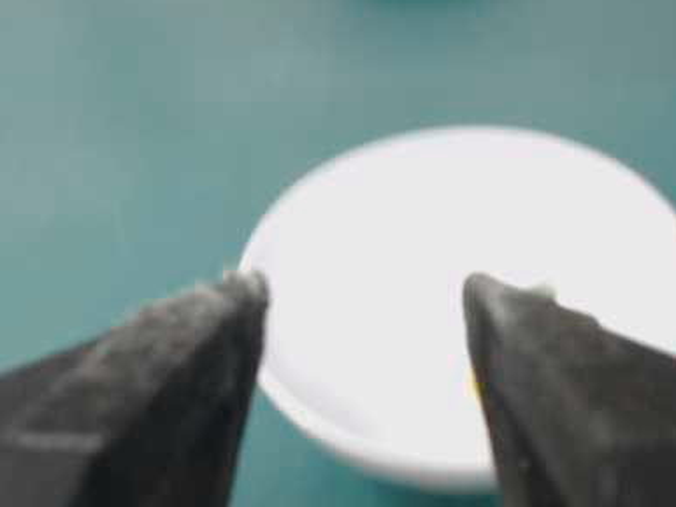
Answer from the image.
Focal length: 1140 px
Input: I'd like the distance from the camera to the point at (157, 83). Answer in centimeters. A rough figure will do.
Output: approx. 59 centimeters
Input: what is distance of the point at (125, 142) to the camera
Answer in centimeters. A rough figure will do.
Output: approx. 55 centimeters
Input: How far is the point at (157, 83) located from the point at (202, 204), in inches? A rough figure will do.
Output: approx. 4 inches
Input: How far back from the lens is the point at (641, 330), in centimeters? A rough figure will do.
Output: approx. 39 centimeters
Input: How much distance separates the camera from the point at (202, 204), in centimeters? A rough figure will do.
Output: approx. 52 centimeters
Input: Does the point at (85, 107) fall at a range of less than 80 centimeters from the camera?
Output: yep
